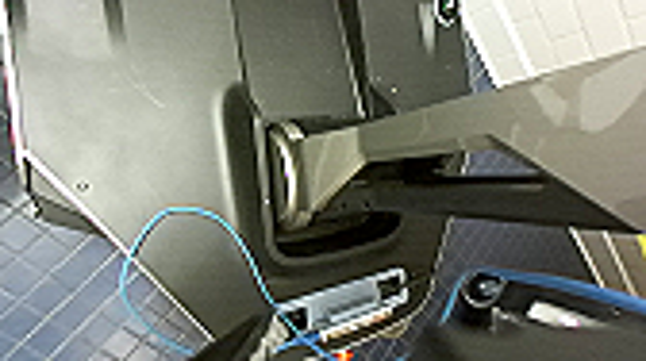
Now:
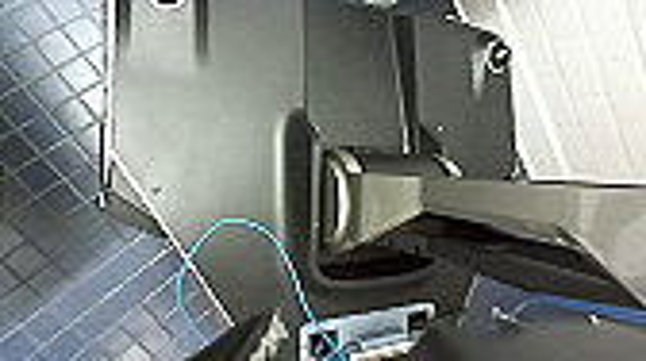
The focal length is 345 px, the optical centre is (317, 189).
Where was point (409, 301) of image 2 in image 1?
[378, 269]
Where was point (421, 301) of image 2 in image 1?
[390, 267]
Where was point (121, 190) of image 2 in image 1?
[41, 190]
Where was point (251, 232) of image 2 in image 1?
[200, 220]
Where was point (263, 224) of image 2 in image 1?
[210, 209]
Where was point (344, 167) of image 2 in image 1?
[286, 137]
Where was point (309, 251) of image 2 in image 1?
[264, 231]
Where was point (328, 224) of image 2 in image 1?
[280, 200]
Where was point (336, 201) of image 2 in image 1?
[283, 174]
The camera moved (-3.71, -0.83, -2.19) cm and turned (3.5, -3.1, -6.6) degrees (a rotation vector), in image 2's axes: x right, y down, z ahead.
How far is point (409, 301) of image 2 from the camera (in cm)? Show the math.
In image 1: (378, 269)
Lens distortion: small
With the camera's turn undone = (378, 269) rotated by (-3.5, 3.1, 6.6) degrees = (387, 300)
Disparity in x = 387 - 409 = -22 px
Pixels from centre = 387 - 317 = 70 px
Depth = (focal length * move right - pixels from centre * move ahead) / disparity = (345 * (-3.71) - 70 * (-2.19)) / (-22) = (-1279.95 - (-153.3)) / (-22) = -1126.65 / (-22) = 51.2 cm
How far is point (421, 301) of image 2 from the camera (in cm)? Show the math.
In image 1: (390, 267)
Lens distortion: small
With the camera's turn undone = (390, 267) rotated by (-3.5, 3.1, 6.6) degrees = (400, 300)
Disparity in x = 400 - 421 = -21 px
Pixels from centre = 400 - 317 = 83 px
Depth = (focal length * move right - pixels from centre * move ahead) / disparity = (345 * (-3.71) - 83 * (-2.19)) / (-21) = (-1279.95 - (-181.77)) / (-21) = -1098.18 / (-21) = 52.3 cm
